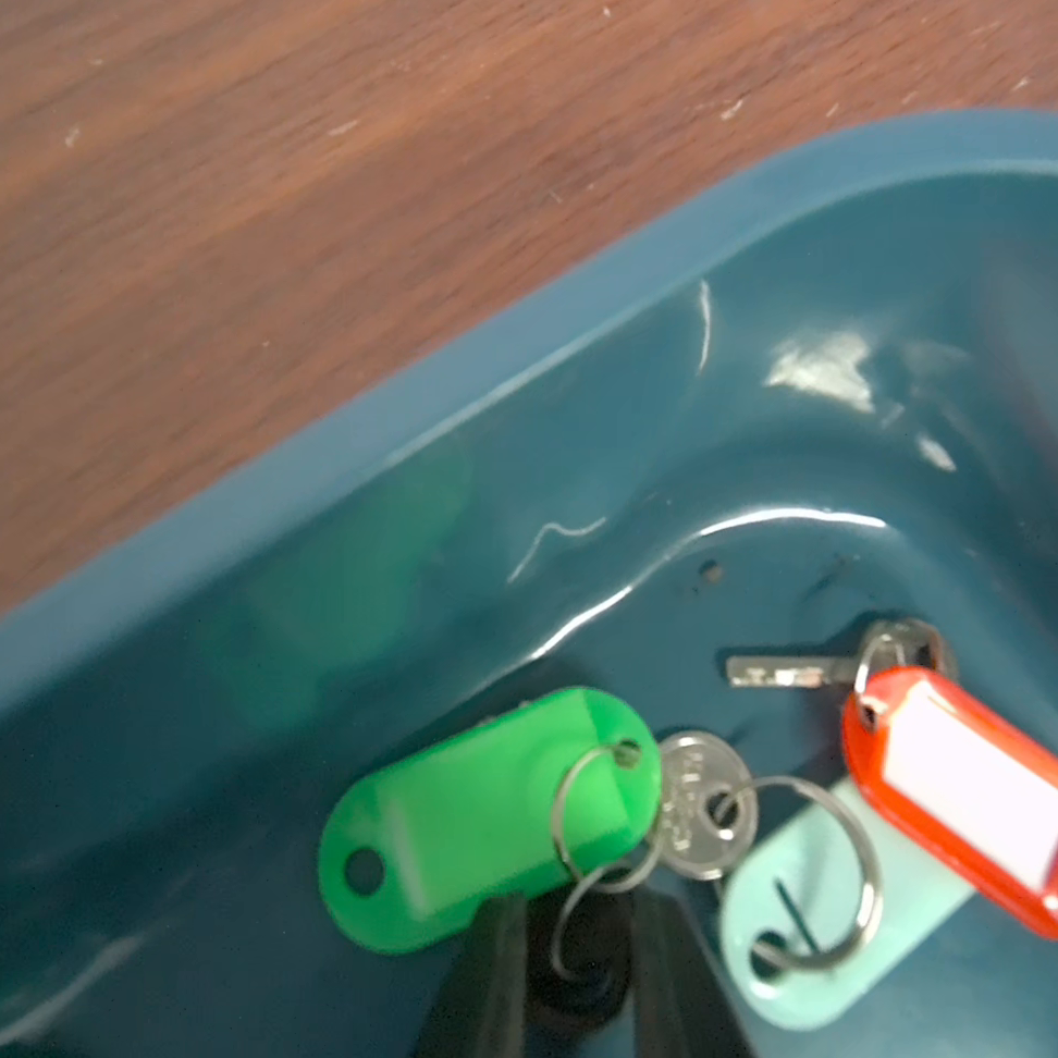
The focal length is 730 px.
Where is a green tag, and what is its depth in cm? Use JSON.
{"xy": [434, 836], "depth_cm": 9.7}
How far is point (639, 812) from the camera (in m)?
0.10
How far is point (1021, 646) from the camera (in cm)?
11.1
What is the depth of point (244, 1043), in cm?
9.5
